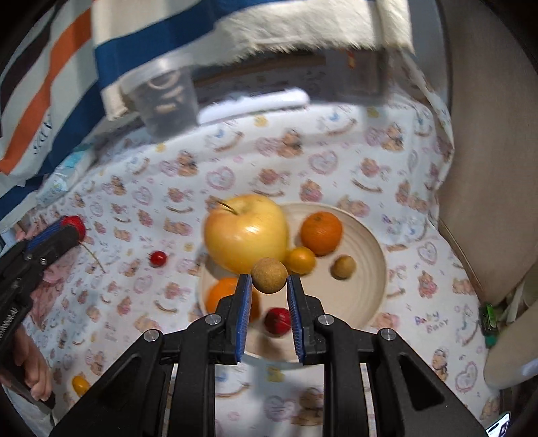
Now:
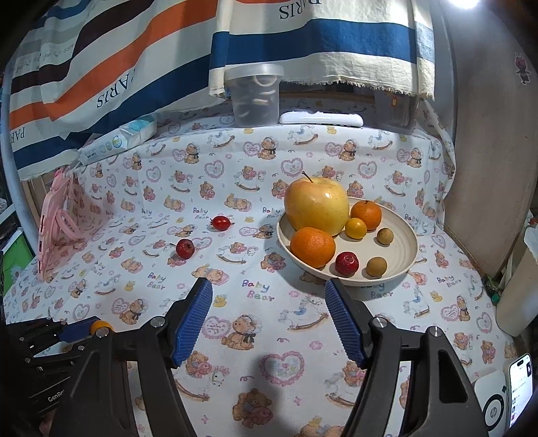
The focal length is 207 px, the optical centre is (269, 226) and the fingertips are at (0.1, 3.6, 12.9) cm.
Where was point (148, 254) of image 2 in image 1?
[103, 300]
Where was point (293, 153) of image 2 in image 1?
[217, 162]
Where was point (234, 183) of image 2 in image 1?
[165, 208]
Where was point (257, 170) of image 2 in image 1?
[182, 191]
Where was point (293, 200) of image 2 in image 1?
[211, 240]
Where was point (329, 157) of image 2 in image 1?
[264, 158]
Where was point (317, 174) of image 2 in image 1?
[254, 182]
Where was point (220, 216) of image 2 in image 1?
[156, 251]
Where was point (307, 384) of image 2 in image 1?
out of view
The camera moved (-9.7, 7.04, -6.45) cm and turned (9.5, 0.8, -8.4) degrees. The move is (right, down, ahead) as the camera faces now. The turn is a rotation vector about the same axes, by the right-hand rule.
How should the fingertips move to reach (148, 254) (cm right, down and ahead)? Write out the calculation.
In image 1: (103, 300)
Lens distortion: too large to triangulate
Estimated depth: about 27.3 cm
Right of the camera: about -18.3 cm
Down from the camera: about 4.2 cm
From the fingertips = (right, down, depth) - fingertips = (-18.3, 4.2, 27.3) - (0.1, 3.6, 12.9) = (-18.4, 0.6, 14.4) cm
Between the fingers? no
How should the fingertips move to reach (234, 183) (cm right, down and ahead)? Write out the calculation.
In image 1: (165, 208)
Lens distortion: too large to triangulate
Estimated depth: about 34.6 cm
Right of the camera: about -5.9 cm
Down from the camera: about -7.4 cm
From the fingertips = (right, down, depth) - fingertips = (-5.9, -7.4, 34.6) - (0.1, 3.6, 12.9) = (-6.0, -11.0, 21.7) cm
Between the fingers? no
